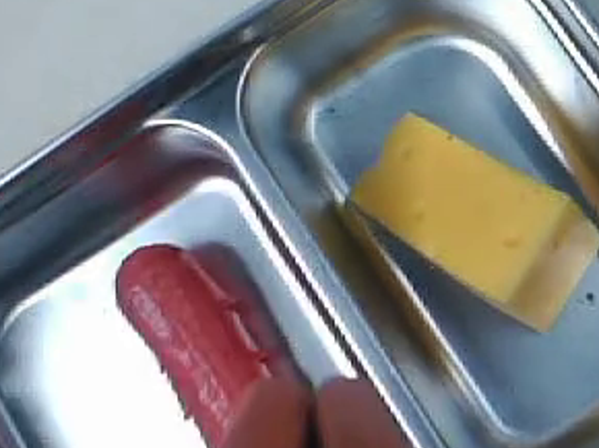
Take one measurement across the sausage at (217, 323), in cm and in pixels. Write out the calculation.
Real size ≈ 3.5 cm
Edge pixels: (160, 360), (254, 301)
Size in pixels = √((254 - 160)² + (360 - 301)²) = 111 px
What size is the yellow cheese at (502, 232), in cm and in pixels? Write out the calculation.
Real size ≈ 6.6 cm
Edge pixels: (380, 156), (578, 280)
Size in pixels = √((578 - 380)² + (280 - 156)²) = 234 px
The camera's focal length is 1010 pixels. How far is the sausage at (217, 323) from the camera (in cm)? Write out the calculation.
Depth = focal length × real size / size in pixels = 1010 × 3.5 / 111 = 31.8 cm
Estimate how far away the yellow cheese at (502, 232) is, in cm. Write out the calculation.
Depth = focal length × real size / size in pixels = 1010 × 6.6 / 234 = 28.5 cm
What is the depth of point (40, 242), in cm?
30.3
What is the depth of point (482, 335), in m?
0.301
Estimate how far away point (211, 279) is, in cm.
30.1
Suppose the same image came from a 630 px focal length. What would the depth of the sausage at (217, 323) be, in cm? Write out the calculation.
Depth = focal length × real size / size in pixels = 630 × 3.5 / 111 = 19.9 cm
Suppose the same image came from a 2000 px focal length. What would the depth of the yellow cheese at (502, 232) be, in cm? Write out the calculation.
Depth = focal length × real size / size in pixels = 2000 × 6.6 / 234 = 56.4 cm
